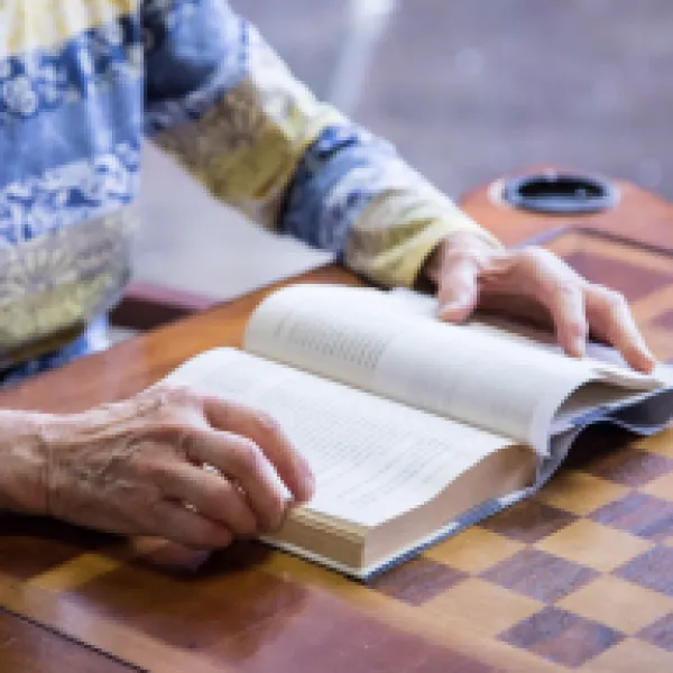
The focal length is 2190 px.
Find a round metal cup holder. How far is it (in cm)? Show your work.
Location: (560, 193)
Edges: (503, 192), (618, 195)
Apparent span = √((618 - 503)² + (195 - 192)²) = 115 px
Actual span ≈ 8.8 cm
Distance from the camera = focal length × actual span / apparent span = 2190 × 8.8 / 115 = 167.6 cm
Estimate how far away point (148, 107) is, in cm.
160.9
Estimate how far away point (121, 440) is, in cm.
119.2
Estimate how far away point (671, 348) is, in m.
1.39
